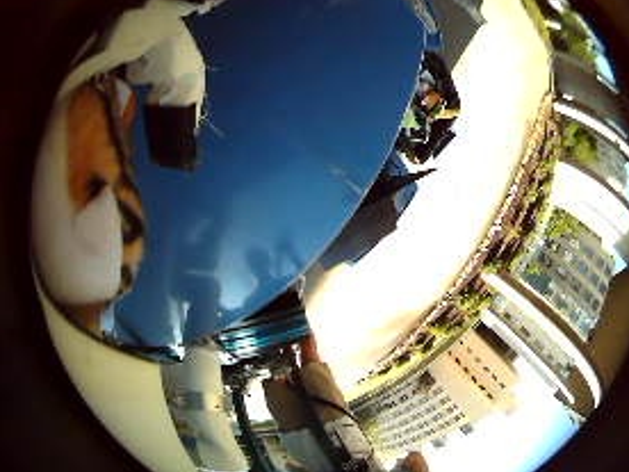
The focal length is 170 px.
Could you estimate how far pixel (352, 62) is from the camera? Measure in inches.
4
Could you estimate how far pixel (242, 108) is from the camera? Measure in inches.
5
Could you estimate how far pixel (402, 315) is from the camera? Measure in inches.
103
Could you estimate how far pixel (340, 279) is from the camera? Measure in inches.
58
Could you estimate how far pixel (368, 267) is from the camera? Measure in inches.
60
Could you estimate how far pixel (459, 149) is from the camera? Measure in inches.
46
